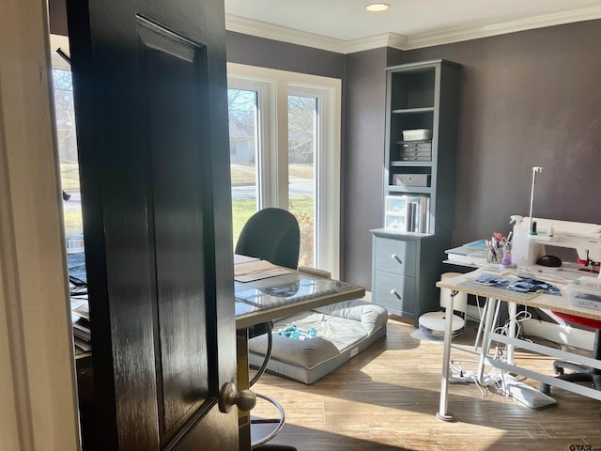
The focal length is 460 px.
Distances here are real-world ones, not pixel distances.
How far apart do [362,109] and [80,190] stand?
389cm

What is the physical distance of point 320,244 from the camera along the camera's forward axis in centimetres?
447

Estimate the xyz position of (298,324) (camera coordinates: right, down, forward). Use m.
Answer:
(-0.02, 0.77, 3.59)

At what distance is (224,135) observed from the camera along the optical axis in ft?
2.92

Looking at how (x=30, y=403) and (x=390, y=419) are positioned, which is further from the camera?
(x=390, y=419)

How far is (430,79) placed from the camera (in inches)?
157

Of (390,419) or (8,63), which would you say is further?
(390,419)

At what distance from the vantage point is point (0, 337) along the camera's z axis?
48 centimetres

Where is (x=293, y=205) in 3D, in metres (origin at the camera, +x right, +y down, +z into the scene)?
(-0.06, -0.18, 4.20)

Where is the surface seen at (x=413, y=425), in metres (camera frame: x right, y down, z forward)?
(0.60, 1.05, 2.43)

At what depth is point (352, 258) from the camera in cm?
450

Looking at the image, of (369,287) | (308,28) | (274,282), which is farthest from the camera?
(369,287)

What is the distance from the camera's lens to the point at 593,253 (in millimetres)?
2480

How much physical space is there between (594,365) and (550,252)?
4.54ft

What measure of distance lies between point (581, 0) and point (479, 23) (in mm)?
708

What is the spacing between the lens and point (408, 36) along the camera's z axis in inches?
156

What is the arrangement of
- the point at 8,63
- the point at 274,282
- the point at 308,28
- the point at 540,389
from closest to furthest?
1. the point at 8,63
2. the point at 274,282
3. the point at 540,389
4. the point at 308,28

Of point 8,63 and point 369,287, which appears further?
point 369,287

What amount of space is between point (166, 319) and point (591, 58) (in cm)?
355

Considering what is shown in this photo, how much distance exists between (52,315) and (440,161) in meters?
3.59

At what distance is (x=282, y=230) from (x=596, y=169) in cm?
227

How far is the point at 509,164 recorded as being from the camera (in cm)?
363

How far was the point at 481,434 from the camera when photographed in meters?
2.34
